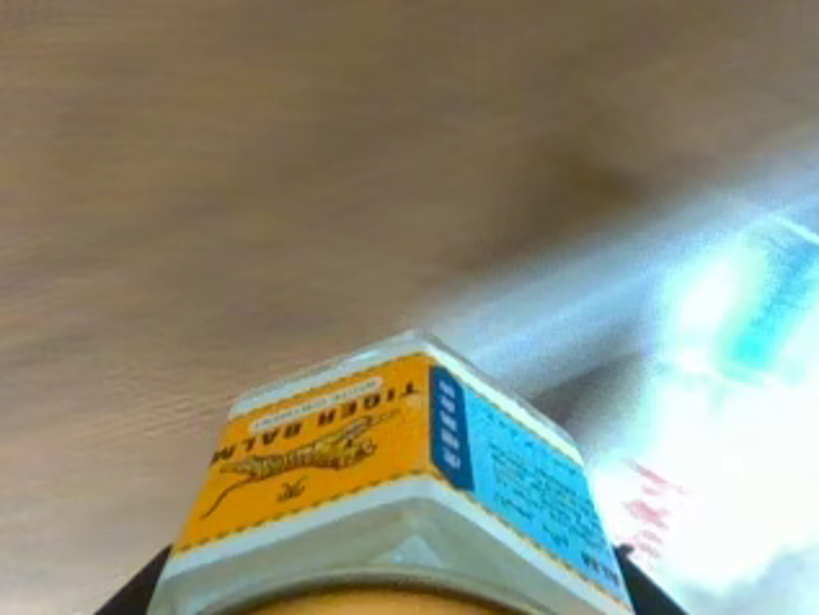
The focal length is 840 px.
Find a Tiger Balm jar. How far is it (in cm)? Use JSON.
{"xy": [388, 603], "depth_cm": 6.6}
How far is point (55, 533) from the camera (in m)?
0.25
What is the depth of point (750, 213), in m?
0.25
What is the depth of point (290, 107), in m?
0.24
